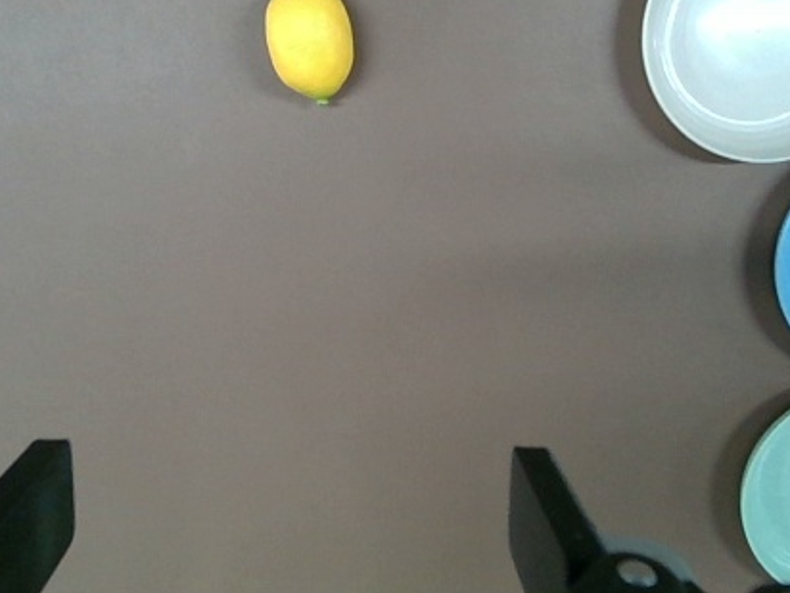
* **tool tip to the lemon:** 15.7 in
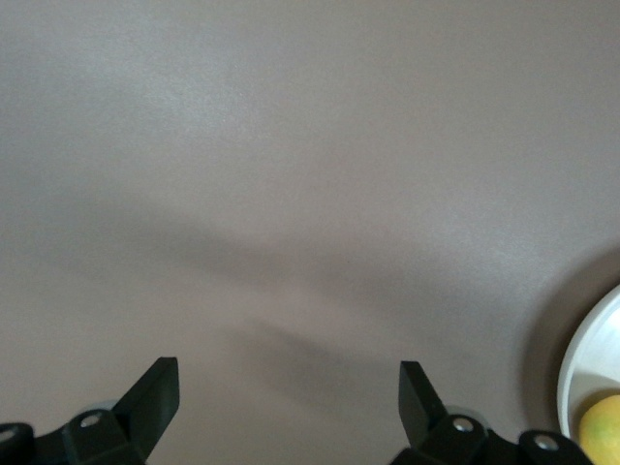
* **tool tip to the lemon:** 8.7 in
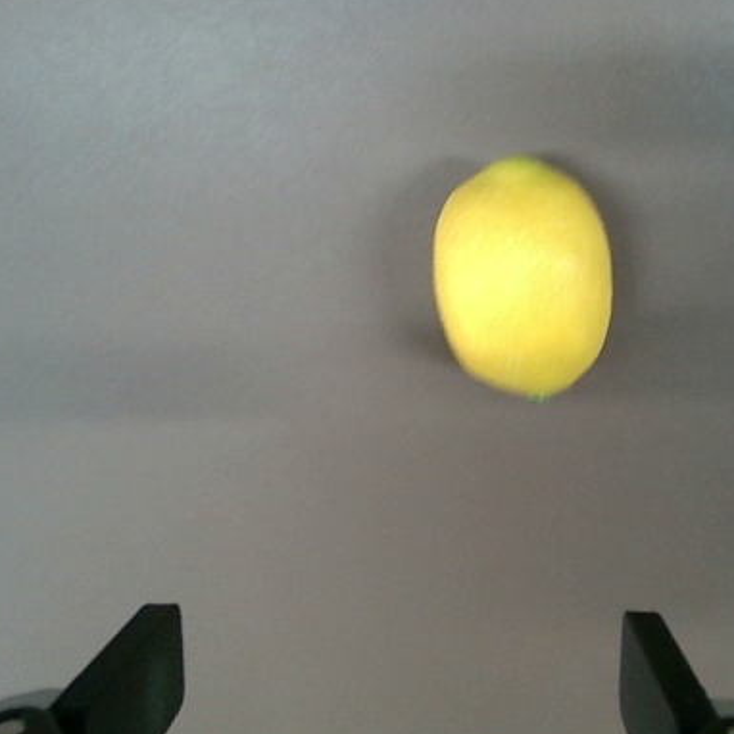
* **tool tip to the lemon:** 5.1 in
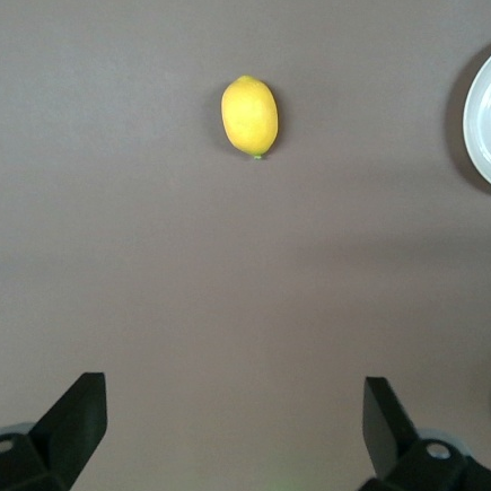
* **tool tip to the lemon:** 14.6 in
